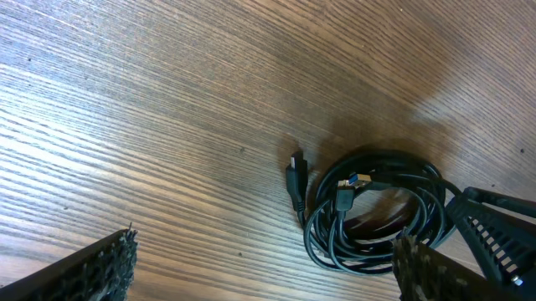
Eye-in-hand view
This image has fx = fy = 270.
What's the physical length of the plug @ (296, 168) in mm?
49
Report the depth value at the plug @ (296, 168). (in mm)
207
